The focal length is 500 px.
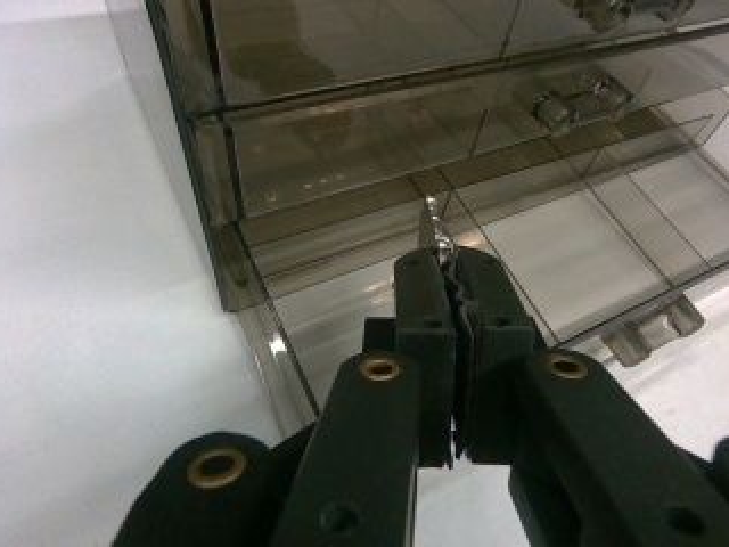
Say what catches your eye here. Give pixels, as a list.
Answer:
- small silver ornament [433, 224]

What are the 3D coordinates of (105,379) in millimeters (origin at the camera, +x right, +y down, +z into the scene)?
(-72, 29, 142)

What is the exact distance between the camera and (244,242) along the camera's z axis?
0.437 ft

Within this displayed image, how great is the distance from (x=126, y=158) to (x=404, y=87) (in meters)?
0.121

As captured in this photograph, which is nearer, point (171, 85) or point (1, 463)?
point (171, 85)

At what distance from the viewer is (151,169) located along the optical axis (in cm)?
18.7

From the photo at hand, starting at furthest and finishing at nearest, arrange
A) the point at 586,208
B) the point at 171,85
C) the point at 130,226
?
the point at 586,208
the point at 130,226
the point at 171,85

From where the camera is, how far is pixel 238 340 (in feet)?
0.499

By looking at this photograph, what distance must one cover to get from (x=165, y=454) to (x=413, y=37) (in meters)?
0.120

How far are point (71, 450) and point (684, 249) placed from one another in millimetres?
220

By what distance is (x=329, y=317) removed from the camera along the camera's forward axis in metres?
0.159

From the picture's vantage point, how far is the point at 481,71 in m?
0.127

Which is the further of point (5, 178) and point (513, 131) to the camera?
point (5, 178)

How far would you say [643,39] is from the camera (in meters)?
0.147

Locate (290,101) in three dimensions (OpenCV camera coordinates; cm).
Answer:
(-1.6, -3.7, 10.7)

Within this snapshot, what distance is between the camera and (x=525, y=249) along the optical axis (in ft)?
0.599

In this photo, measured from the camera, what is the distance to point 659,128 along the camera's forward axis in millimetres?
203
